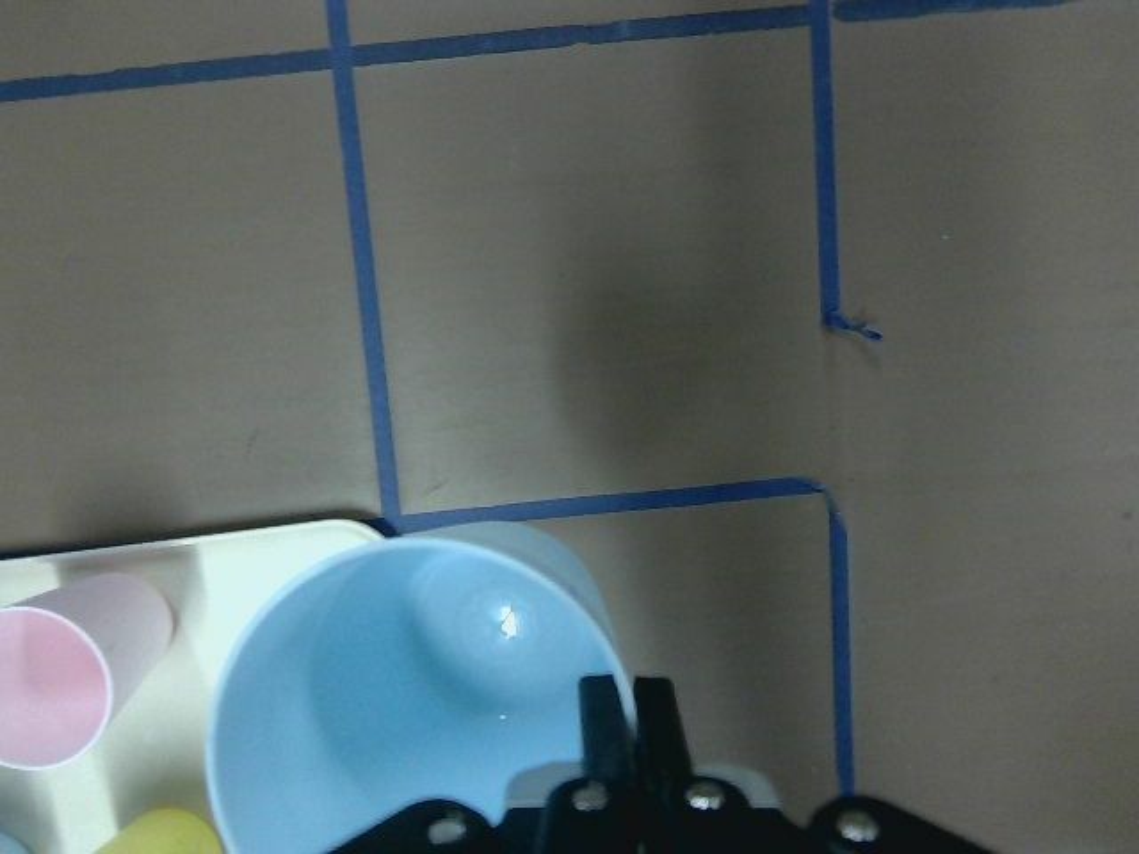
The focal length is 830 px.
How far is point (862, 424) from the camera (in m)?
0.44
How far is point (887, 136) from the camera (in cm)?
41.9
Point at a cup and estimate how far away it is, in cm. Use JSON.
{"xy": [64, 707], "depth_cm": 40.4}
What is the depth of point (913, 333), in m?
0.43
